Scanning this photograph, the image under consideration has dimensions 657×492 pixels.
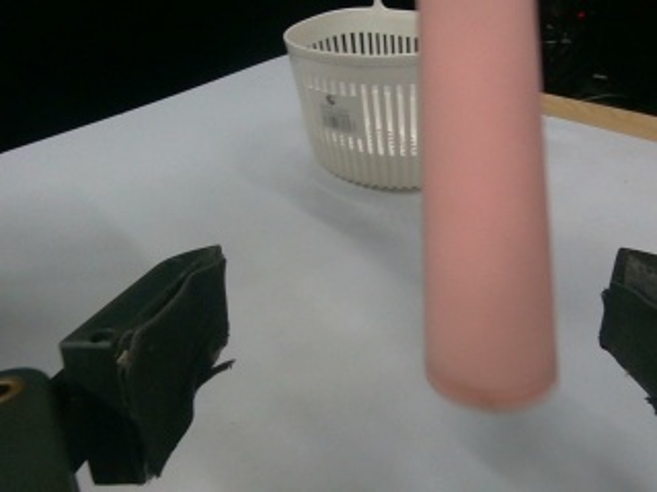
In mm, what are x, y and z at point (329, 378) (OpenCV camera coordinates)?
(1, 64, 215)

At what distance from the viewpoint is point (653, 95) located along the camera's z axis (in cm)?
147.8

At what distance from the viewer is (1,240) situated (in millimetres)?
356

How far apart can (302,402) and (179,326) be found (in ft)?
0.464

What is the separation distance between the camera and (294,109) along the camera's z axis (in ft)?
1.598

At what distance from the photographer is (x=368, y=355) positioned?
0.729ft

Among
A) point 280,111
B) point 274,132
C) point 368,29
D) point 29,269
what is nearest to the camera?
point 29,269

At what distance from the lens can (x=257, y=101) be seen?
1.700ft

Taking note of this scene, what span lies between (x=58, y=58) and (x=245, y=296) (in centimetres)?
50.9

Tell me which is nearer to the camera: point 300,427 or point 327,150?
point 300,427

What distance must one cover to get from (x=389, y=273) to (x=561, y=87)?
1.879m

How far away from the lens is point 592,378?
19.2 centimetres

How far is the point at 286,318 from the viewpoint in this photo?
0.250 metres

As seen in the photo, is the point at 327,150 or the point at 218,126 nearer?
the point at 327,150

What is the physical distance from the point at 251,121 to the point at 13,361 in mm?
305

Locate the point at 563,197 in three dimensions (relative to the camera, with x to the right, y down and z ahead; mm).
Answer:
(165, -34, 299)

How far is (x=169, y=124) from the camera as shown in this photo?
49.9 centimetres
